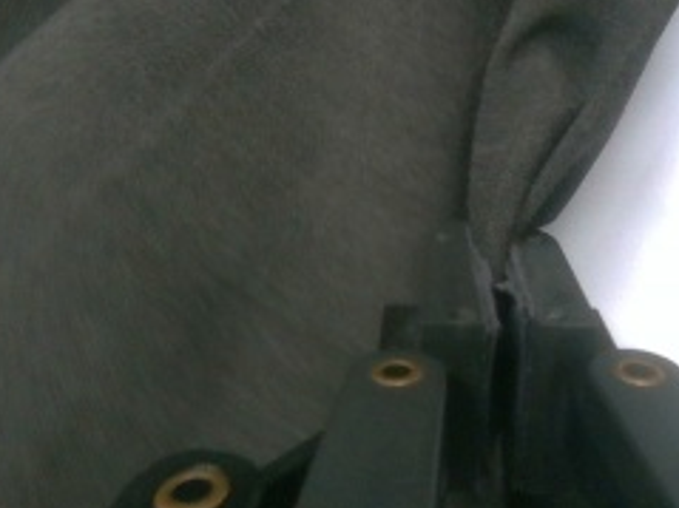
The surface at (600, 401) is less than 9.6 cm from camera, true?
yes
